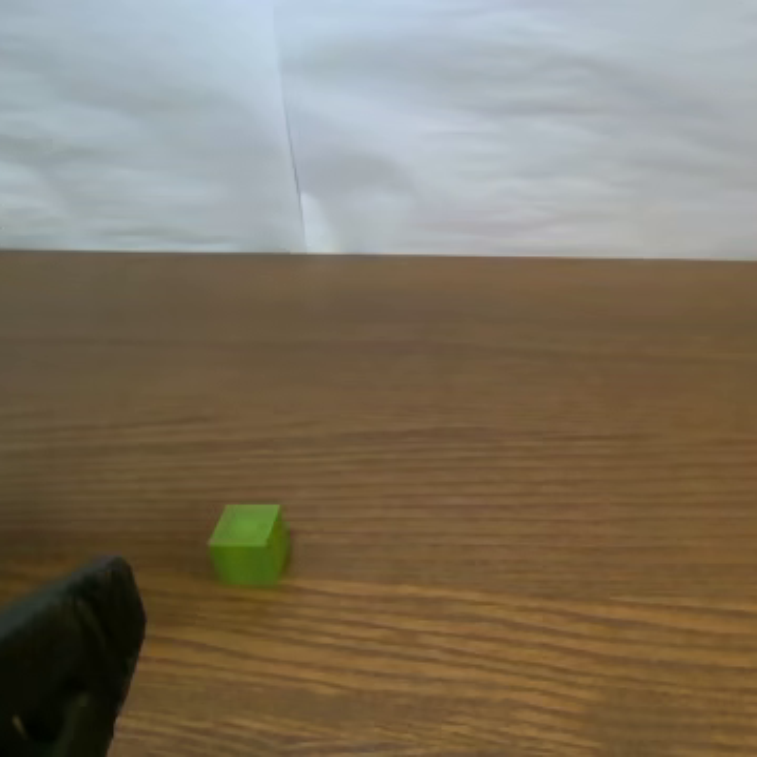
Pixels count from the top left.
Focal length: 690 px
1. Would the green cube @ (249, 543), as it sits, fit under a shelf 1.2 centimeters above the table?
no
